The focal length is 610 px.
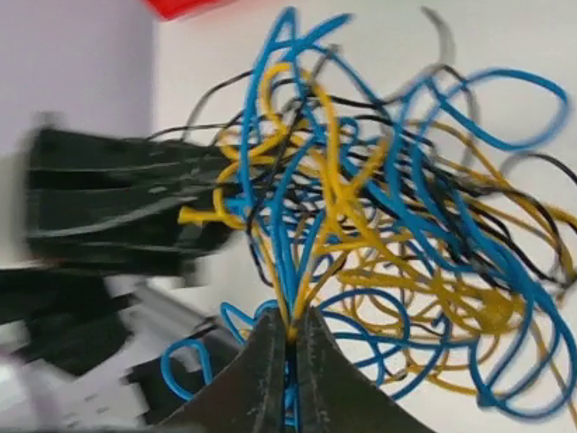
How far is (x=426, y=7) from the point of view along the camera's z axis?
0.488 metres

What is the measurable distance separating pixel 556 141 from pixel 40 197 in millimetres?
325

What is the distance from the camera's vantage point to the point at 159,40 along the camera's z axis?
83.9 centimetres

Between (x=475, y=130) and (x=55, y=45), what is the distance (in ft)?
1.953

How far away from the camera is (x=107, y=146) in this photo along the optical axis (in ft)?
0.976

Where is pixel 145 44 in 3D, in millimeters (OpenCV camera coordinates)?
(-206, -247, 887)

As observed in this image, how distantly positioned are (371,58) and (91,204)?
1.076 ft

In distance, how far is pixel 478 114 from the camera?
454 millimetres

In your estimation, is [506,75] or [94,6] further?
[94,6]

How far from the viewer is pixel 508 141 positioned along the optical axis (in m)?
0.436

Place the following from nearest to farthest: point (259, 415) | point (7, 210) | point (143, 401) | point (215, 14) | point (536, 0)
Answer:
point (259, 415) < point (7, 210) < point (536, 0) < point (143, 401) < point (215, 14)

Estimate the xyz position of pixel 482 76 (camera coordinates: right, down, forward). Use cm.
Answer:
(14.0, -10.0, 43.9)

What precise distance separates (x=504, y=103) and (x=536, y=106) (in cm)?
2.5

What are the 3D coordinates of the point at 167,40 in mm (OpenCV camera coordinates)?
(-161, -234, 821)

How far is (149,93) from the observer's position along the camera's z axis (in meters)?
0.903

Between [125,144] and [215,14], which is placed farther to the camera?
[215,14]

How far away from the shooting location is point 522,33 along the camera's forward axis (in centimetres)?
42.4

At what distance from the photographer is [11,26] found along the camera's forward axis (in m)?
0.773

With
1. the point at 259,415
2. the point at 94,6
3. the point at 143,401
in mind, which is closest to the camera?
the point at 259,415

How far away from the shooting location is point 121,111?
87.9 cm

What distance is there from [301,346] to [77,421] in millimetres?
545

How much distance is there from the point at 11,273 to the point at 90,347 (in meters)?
0.092
